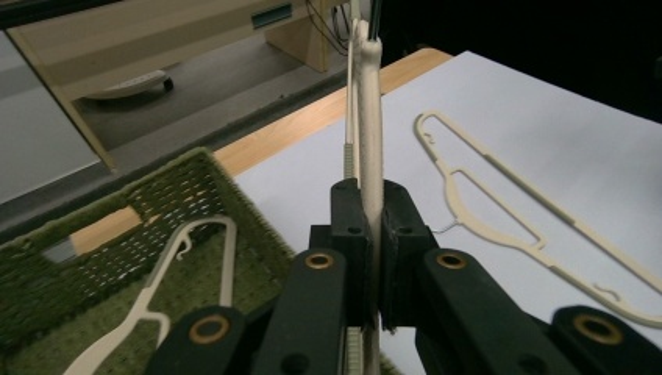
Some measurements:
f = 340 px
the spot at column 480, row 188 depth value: 46.7 centimetres.
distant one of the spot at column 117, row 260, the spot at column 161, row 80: The spot at column 161, row 80.
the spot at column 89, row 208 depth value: 31.0 centimetres.
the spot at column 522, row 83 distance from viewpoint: 64.3 centimetres.
